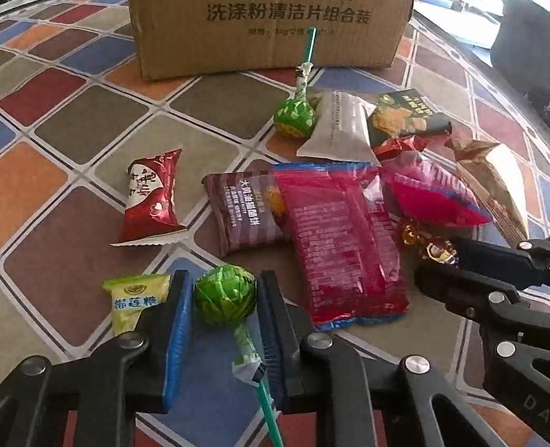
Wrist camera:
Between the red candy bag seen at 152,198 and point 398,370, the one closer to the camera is point 398,370.
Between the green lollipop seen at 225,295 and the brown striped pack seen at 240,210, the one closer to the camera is the green lollipop.
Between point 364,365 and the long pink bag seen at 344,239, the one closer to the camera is point 364,365.
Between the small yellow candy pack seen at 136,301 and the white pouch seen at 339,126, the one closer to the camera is the small yellow candy pack.
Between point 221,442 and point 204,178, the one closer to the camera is point 221,442.
